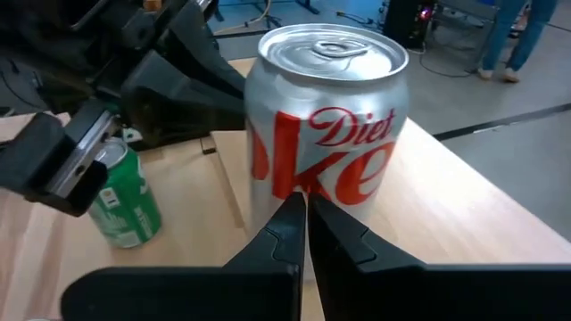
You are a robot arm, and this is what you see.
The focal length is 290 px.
**Which is farther from the spot the photo was taken from, the point at <108, 235> or the point at <484, 14>? Reply in plain English.**
the point at <484, 14>

**Which is farther from the spot the photo was taken from, the point at <235, 15> or the point at <150, 190>? Reply in plain English.**
the point at <235, 15>

**Which is farther from the spot the photo was taken from, the point at <559, 151> or the point at <503, 64>? Reply in plain English.**
the point at <503, 64>

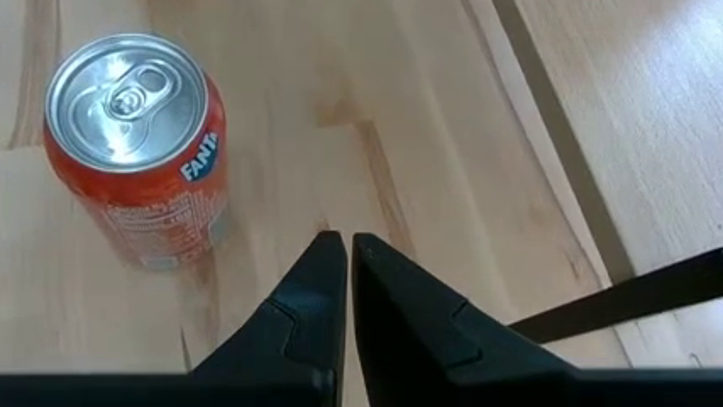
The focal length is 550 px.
**Which is farther from the spot the photo was taken from, the point at <256, 22> or the point at <703, 39>? Reply in plain English.**
the point at <256, 22>

**Which is farther from the spot the photo was taken from, the point at <117, 78> or the point at <490, 294>? Reply in plain English.**
the point at <490, 294>

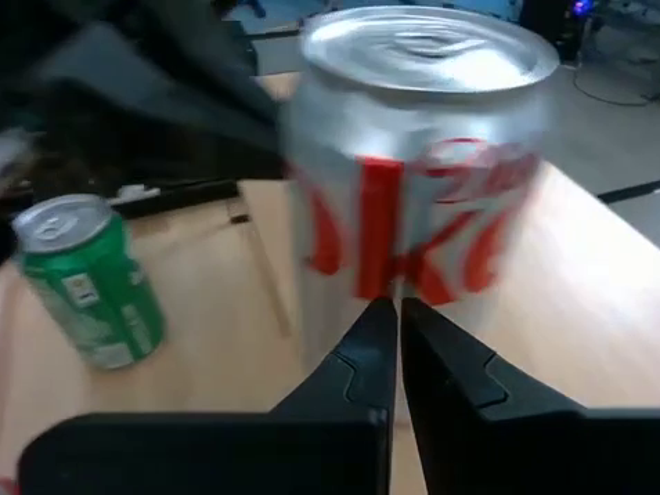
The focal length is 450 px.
**Which is farther from the spot the photo was taken from, the point at <627, 320> or the point at <143, 219>? Reply in plain English.**
the point at <143, 219>

**Which is farther from the spot the photo was taken from, the point at <121, 432> or the point at <141, 361>? Reply in plain English.**
the point at <141, 361>

